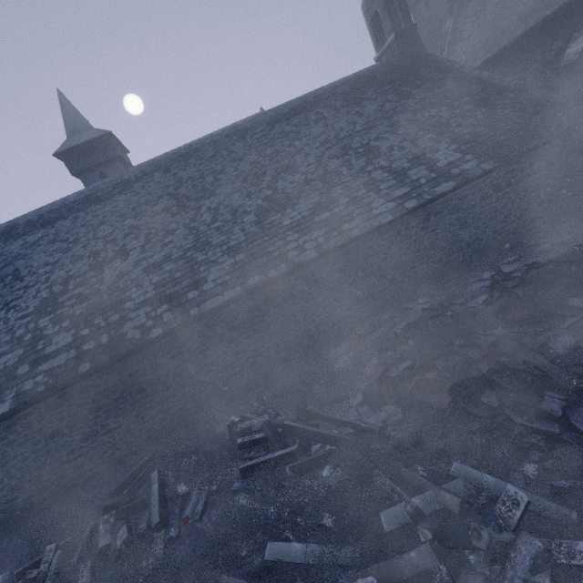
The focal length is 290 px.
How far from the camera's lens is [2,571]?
6.50 meters

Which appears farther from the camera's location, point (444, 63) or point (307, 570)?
point (444, 63)

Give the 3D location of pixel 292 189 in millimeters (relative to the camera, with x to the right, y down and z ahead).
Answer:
(49, -3675, 10453)

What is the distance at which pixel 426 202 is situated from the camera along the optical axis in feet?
30.0

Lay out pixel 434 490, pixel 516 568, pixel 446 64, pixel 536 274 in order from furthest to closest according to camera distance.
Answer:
1. pixel 446 64
2. pixel 536 274
3. pixel 434 490
4. pixel 516 568

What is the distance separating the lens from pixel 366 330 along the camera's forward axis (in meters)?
8.85

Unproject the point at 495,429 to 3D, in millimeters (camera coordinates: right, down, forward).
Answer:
(2876, 1949, 4117)

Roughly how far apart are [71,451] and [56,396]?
65.2 inches

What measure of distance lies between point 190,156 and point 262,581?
1418cm

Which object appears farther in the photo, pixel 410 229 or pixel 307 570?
pixel 410 229

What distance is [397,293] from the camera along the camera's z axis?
9.59m

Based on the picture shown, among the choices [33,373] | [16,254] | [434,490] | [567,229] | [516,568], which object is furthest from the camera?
[16,254]

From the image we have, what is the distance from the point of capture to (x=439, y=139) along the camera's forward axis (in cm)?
1064

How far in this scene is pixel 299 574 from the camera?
138 inches

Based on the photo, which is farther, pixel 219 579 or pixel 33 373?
pixel 33 373

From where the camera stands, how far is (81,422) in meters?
8.06

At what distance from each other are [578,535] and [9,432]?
11.4 metres

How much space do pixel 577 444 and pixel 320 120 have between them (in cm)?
1319

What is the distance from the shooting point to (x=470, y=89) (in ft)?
39.6

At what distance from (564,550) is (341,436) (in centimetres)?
309

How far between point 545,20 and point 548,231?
10.9m

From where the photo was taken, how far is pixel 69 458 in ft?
26.7

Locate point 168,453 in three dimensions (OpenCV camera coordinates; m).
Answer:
(-3.08, 4.07, 7.34)
